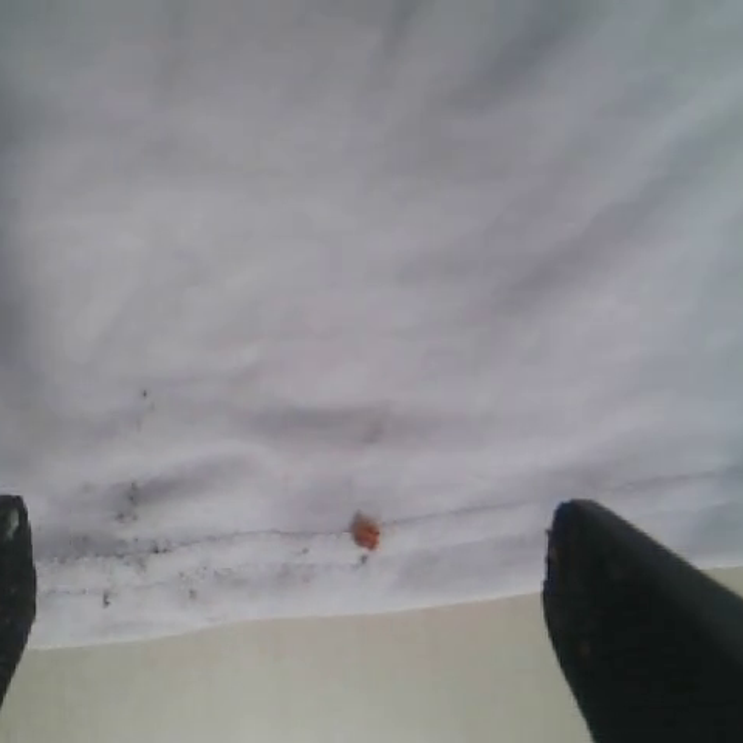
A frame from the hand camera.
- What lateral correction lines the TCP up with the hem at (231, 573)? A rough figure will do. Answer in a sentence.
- The left/right gap between the gripper fingers and the hem at (231, 573) measures 1 centimetre to the left.
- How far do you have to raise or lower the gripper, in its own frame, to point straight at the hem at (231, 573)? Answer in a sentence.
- The up/down move of the end effector in its own frame that lines it up with the hem at (231, 573) is 2.7 centimetres down.
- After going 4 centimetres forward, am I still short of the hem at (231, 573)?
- no
